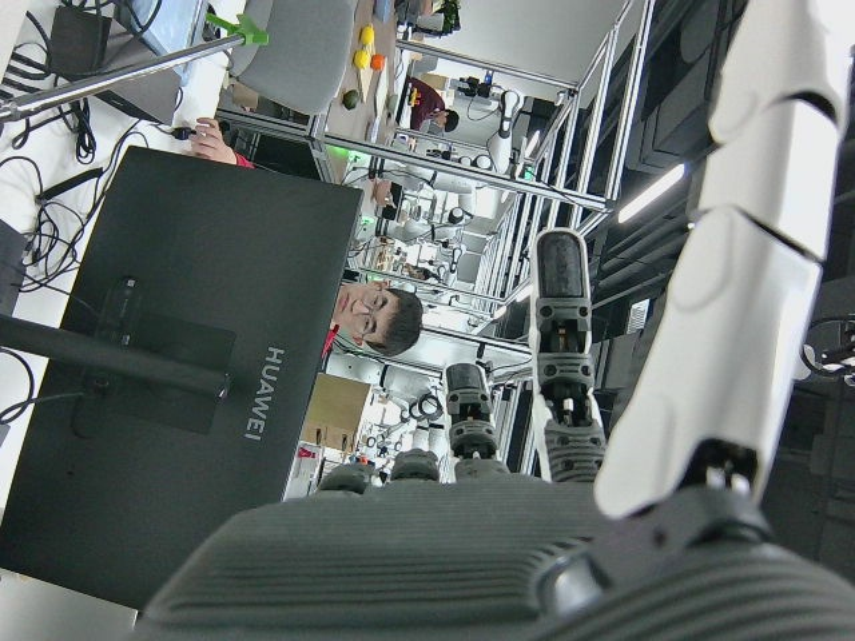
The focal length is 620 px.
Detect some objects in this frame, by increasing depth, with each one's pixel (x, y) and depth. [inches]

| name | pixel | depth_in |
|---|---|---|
| black Huawei monitor | [235, 271] | 29.4 |
| black power adapter | [79, 39] | 29.4 |
| green plastic clamp | [246, 27] | 43.2 |
| gray chair | [303, 64] | 69.7 |
| yellow fruit | [361, 59] | 106.2 |

